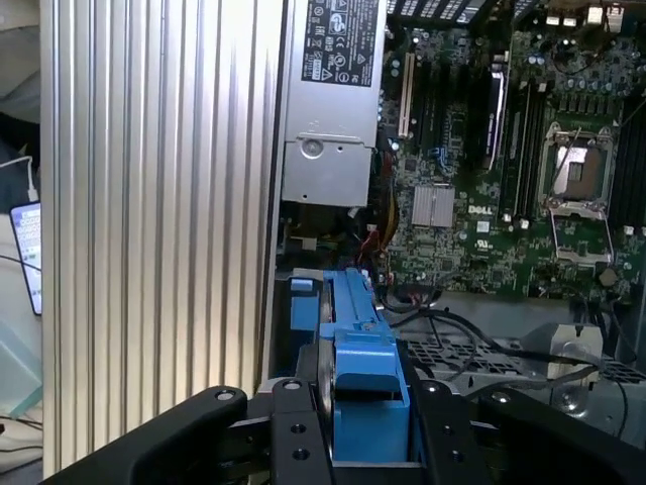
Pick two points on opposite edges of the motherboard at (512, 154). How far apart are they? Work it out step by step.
Physical size ≈ 28.2 cm
Endpoints: (512, 20), (512, 296)
Size in the image = 296 − 20 = 276 px
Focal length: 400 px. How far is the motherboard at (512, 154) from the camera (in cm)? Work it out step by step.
Depth = focal length × physical size / size in the image = 400 × 28.2 / 276 = 40.9 cm
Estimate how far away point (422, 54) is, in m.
0.426
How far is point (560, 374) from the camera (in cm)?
37.5
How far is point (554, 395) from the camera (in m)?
0.377
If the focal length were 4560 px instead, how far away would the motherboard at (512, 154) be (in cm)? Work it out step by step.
Depth = focal length × physical size / size in the image = 4560 × 28.2 / 276 = 465.9 cm
